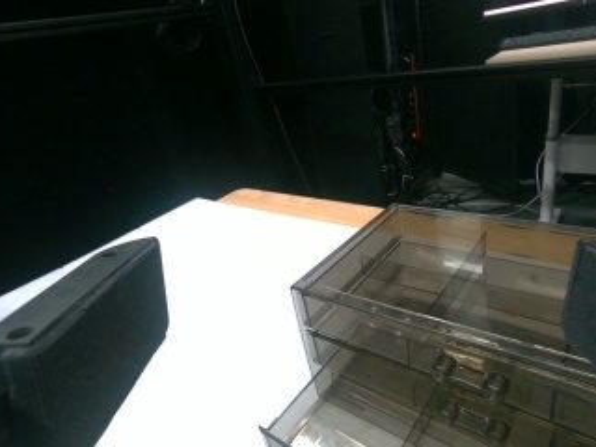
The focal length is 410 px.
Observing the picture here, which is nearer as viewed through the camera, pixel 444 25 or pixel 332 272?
pixel 332 272

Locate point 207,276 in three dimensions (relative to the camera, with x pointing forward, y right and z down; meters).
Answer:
(0.497, -0.108, 0.064)

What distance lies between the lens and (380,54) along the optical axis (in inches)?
72.09

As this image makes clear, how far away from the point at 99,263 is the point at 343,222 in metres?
0.510

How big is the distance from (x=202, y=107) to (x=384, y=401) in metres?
1.286

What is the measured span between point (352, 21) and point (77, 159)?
1190mm

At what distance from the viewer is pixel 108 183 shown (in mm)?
1169

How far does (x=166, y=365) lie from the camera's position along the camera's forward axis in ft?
1.193

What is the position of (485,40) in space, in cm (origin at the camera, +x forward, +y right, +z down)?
(185.0, 88.1, -86.3)

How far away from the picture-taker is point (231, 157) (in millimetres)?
1517

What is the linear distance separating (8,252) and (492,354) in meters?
1.142

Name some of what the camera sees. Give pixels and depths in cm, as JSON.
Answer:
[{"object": "drawer box", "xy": [444, 298], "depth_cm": 24.9}, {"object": "bottom drawer", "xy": [362, 423], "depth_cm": 27.2}]

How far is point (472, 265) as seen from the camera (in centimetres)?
28.2

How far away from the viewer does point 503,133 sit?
1678mm

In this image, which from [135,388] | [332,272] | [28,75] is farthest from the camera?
[28,75]

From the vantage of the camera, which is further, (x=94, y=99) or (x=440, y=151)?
(x=440, y=151)

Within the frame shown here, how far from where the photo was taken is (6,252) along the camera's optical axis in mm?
1006

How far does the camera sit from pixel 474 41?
1889 millimetres
